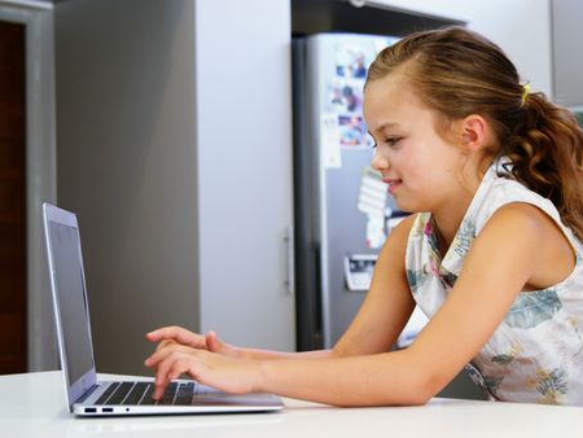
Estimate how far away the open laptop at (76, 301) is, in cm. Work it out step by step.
Edges: (42, 203), (274, 412)
Real size ≈ 36.1 cm
Size in the image = √((274 − 42)² + (412 − 203)²) = 312 px
Focal length ≈ 1080 px
Distance = focal length × real size ÷ size in the image = 1080 × 36.1 ÷ 312 = 125.0 cm
